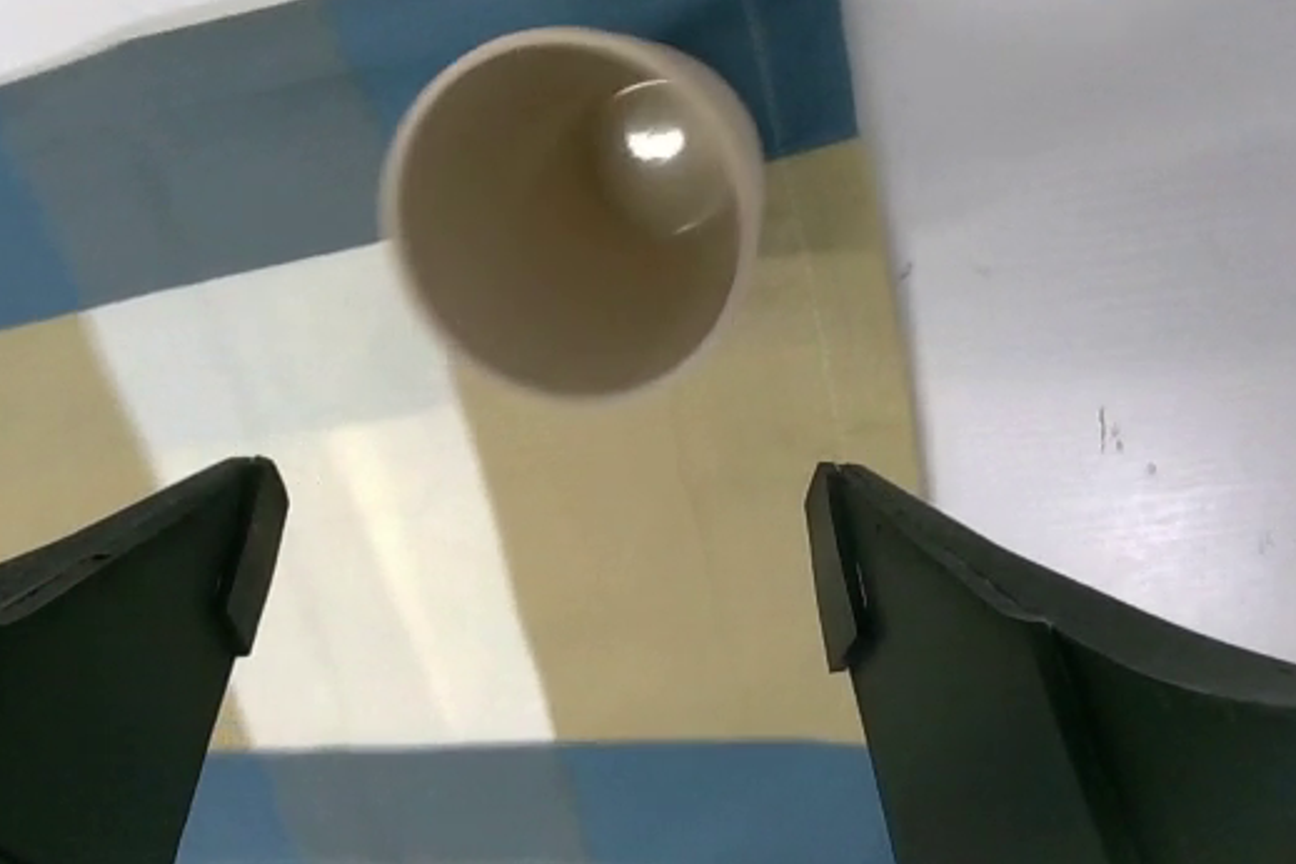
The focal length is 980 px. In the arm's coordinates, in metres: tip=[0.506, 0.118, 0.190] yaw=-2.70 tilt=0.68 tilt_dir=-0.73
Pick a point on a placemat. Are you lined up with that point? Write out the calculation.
Placemat: pixel (538, 712)
Going straight down, the gripper lands at: (643, 376)
Error right in the image ~ -0.066 m
Error up in the image ~ -0.165 m
Image right, in the arm's axes = (cos(yaw), sin(yaw)) = (cos(-2.70), sin(-2.70)) = (-0.904, -0.427)
Image up, in the arm's axes = (-sin(yaw), cos(yaw)) = (0.427, -0.904)
Move = error right * image right + error up * image up = -0.066 * (-0.904, -0.427) + (-0.165) * (0.427, -0.904) = (-0.011, 0.177) m
New position = tip + move = (0.506, 0.118) + (-0.011, 0.177) = (0.495, 0.295) m
Distance to move = sqrt((-0.011)**2 + 0.177**2) = 0.177 m
Lined up (within 0.02 m)? 0.177 >= 0.02, so no
